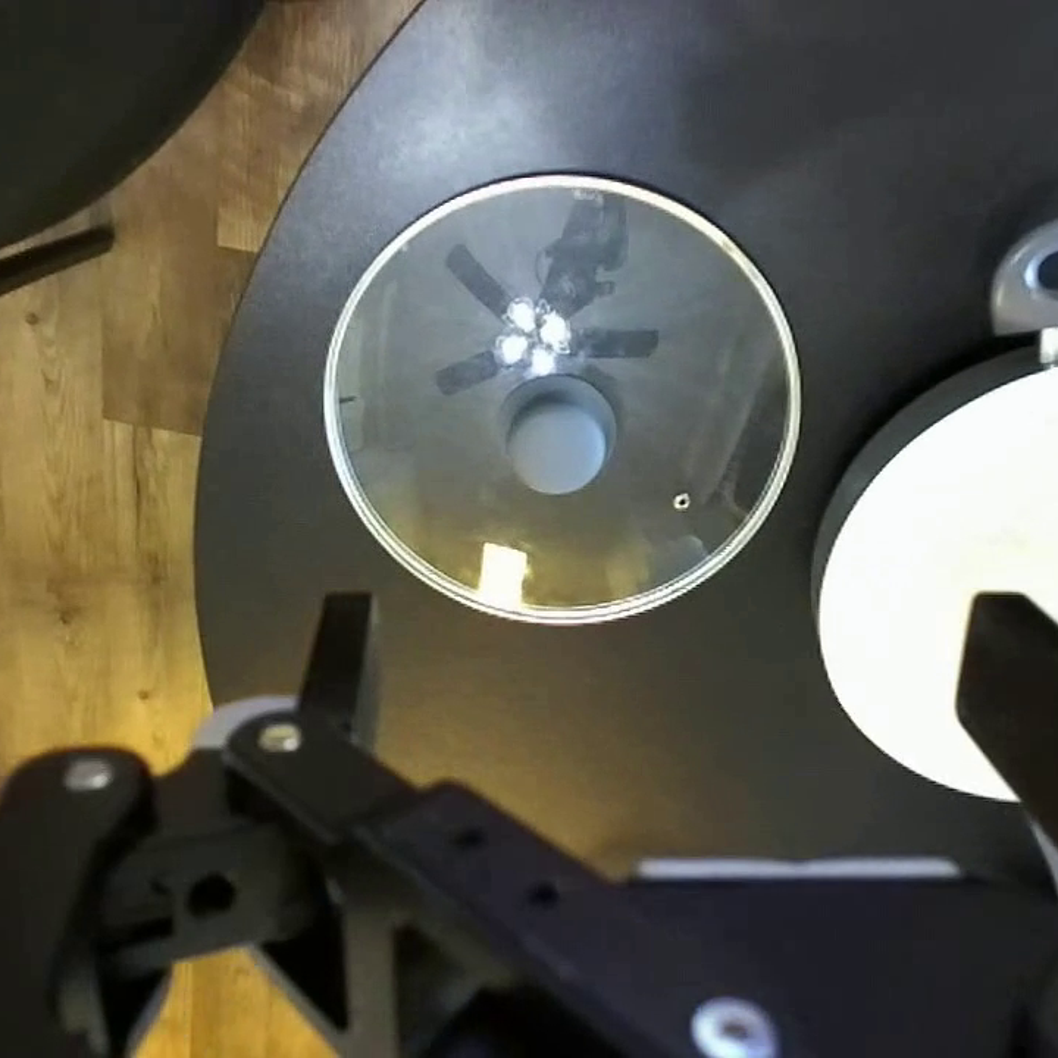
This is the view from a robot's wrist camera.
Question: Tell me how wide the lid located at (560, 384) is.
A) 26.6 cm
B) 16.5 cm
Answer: A

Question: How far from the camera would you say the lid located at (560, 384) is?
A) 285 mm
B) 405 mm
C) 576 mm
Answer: C

